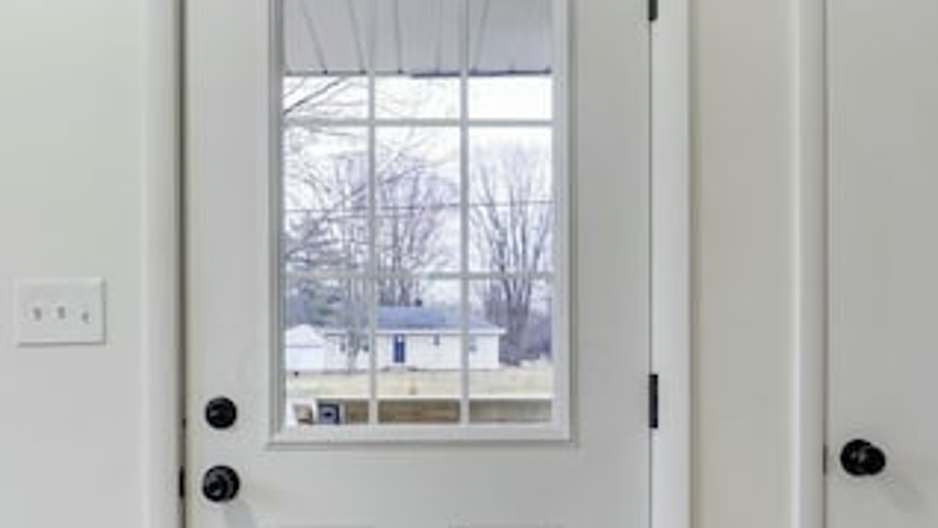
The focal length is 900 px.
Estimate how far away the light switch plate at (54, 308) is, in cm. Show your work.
Edge pixels: (13, 312), (106, 312)
Real span ~ 17.4 cm
Apparent span = 106 - 13 = 93 px
Distance from the camera = focal length * real span / apparent span = 900 * 17.4 / 93 = 168.4 cm
